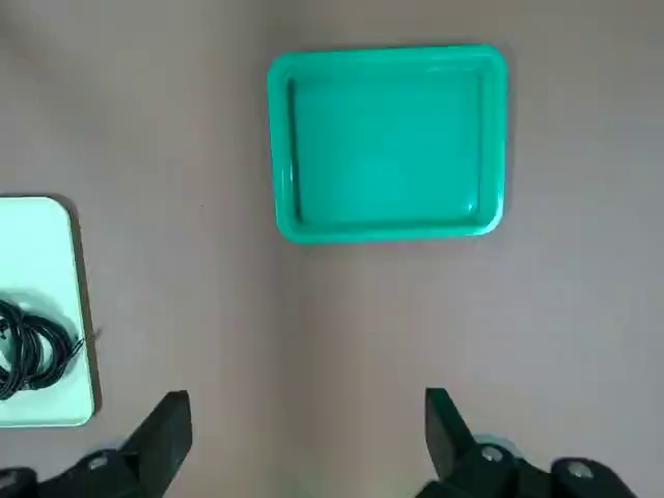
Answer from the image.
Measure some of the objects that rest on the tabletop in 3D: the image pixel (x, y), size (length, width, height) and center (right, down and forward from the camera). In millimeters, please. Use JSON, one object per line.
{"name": "green plastic tray", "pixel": [398, 143], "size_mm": [330, 262, 27], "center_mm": [82, -146, 580]}

